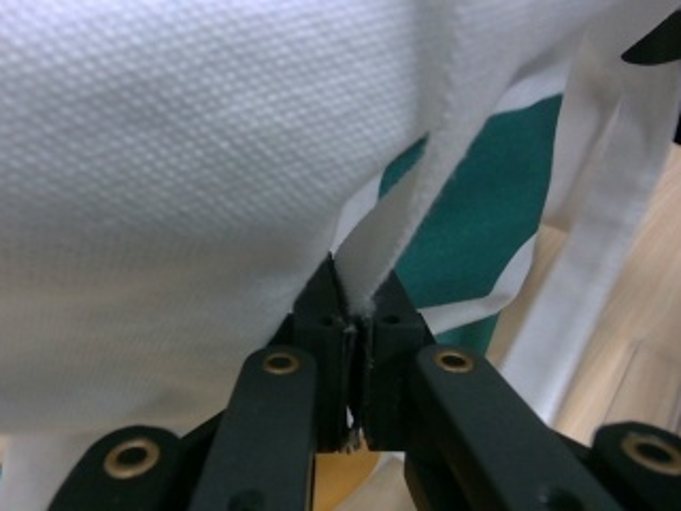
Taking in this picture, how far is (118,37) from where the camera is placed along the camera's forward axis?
0.152 feet

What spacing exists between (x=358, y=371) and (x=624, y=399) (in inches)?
8.94

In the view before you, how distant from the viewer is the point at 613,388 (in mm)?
257

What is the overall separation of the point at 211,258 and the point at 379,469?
0.552 ft

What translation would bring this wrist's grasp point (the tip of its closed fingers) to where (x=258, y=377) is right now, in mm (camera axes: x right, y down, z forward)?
(-11, 10, -48)

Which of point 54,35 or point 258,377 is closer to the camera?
point 54,35

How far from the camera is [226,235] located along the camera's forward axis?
0.065 meters

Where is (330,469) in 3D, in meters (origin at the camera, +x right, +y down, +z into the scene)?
(-0.004, 0.083, 0.179)

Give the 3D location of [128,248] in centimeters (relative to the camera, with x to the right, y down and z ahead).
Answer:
(-2.9, -0.1, 6.0)

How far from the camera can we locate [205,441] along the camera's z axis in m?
0.061

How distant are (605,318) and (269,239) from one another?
28.5cm

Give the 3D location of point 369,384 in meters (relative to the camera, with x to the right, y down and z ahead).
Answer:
(0.005, 0.023, 0.082)

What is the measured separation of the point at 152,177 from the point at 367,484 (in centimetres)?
18.0

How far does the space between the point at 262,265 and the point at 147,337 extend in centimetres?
2.6

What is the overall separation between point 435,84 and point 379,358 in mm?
45

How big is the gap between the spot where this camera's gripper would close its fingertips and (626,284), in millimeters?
281

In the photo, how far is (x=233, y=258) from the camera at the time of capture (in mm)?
71

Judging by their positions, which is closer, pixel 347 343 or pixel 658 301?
pixel 347 343

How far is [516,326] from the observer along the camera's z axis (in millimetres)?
272

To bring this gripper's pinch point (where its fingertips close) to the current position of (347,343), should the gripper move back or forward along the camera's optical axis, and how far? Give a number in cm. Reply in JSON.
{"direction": "back", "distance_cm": 3.1}

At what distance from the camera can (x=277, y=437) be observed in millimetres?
55

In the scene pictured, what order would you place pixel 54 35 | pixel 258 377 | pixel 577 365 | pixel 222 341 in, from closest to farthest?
pixel 54 35 < pixel 258 377 < pixel 222 341 < pixel 577 365

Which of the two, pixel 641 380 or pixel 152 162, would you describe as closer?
pixel 152 162

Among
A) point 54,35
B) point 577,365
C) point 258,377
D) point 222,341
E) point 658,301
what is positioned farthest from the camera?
point 658,301

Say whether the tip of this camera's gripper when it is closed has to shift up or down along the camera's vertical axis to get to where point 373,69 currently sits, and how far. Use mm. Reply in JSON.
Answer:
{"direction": "up", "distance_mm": 31}

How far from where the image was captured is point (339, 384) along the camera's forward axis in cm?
8.1

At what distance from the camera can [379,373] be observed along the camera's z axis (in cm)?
8.1
